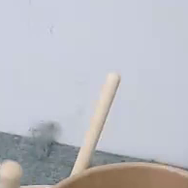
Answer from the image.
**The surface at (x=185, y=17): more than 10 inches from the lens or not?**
yes

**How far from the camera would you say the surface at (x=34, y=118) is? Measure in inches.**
The camera sees the surface at (x=34, y=118) at a depth of 18.6 inches.

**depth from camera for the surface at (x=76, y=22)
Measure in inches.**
Measured from the camera, the surface at (x=76, y=22) is 15.9 inches away.

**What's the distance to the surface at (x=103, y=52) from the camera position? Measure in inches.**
The depth of the surface at (x=103, y=52) is 16.4 inches.

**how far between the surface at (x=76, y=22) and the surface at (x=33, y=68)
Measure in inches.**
The vector from the surface at (x=76, y=22) to the surface at (x=33, y=68) has a length of 2.7 inches.

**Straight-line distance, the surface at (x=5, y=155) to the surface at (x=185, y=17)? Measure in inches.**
The actual distance between the surface at (x=5, y=155) and the surface at (x=185, y=17) is close to 8.1 inches.

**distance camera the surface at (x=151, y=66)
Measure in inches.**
The z-distance from the camera to the surface at (x=151, y=66) is 16.2 inches.

